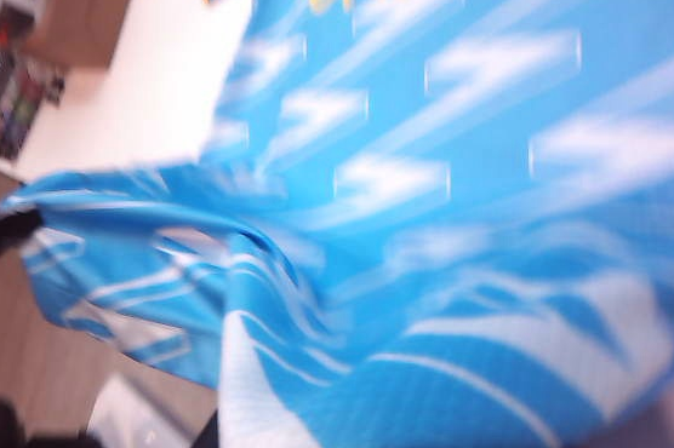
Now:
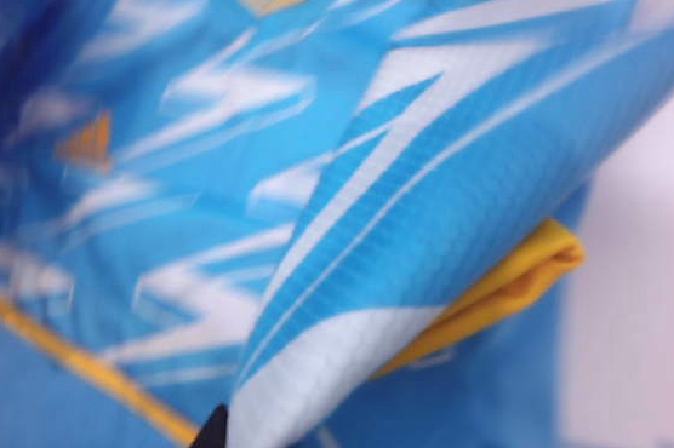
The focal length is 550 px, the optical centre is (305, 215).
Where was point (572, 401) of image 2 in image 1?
out of view
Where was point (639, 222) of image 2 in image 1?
out of view
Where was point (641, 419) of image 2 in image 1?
out of view
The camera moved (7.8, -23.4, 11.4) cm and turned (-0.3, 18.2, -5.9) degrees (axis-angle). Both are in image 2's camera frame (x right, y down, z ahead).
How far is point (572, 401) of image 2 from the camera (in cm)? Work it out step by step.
In image 1: out of view, so can't triangulate
Estimated depth: about 16.7 cm
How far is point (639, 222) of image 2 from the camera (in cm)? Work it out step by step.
In image 1: out of view, so can't triangulate
Estimated depth: about 17.3 cm
